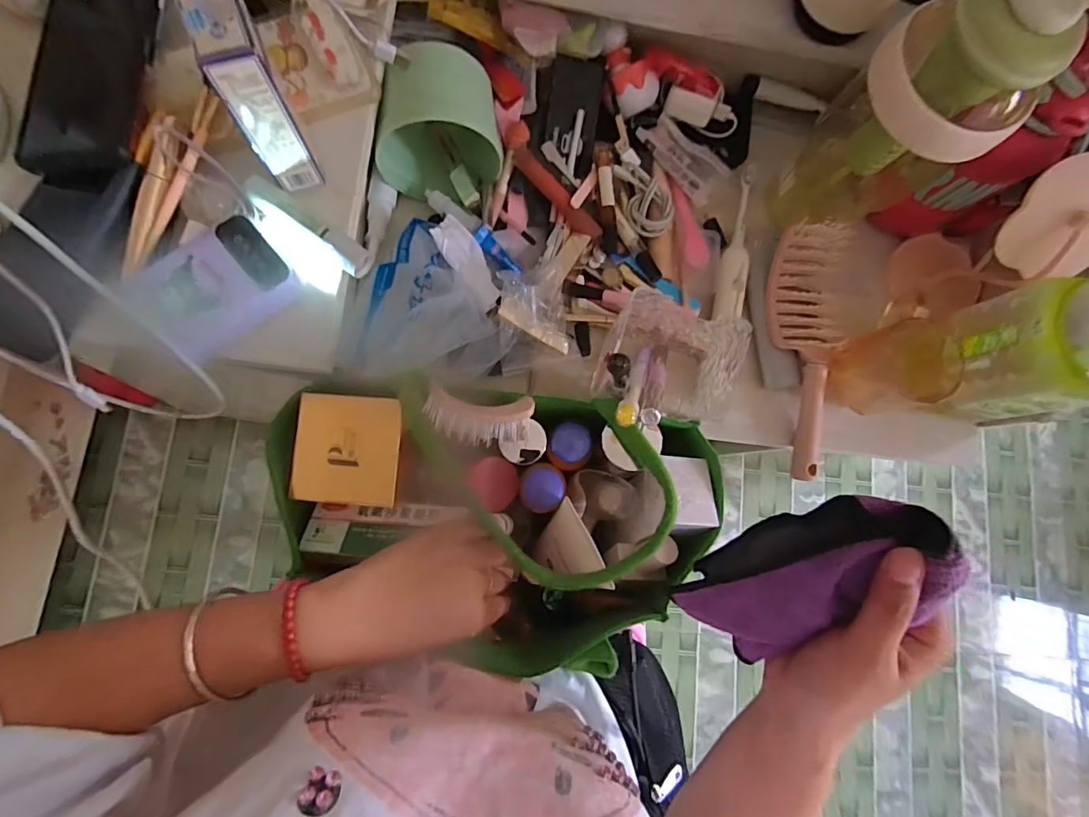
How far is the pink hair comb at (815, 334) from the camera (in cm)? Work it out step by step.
Endpoints: (820, 222), (796, 480)
Actual size ≈ 24.2 cm
Size in the image = √((820 - 796)² + (480 - 222)²) = 259 px
Focal length ≈ 500 px
Distance = focal length · actual size / size in the image = 500 · 24.2 / 259 = 46.7 cm
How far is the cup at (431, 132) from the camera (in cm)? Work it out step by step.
Endpoints: (423, 41), (423, 200)
Actual size ≈ 13.6 cm
Size in the image = 200 - 41 = 159 px
Distance = focal length · actual size / size in the image = 500 · 13.6 / 159 = 42.8 cm
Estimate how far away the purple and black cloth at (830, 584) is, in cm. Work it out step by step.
Endpoints: (677, 606), (959, 543)
Actual size ≈ 15.8 cm
Size in the image = √((959 - 677)² + (606 - 543)²) = 289 px
Distance = focal length · actual size / size in the image = 500 · 15.8 / 289 = 27.3 cm
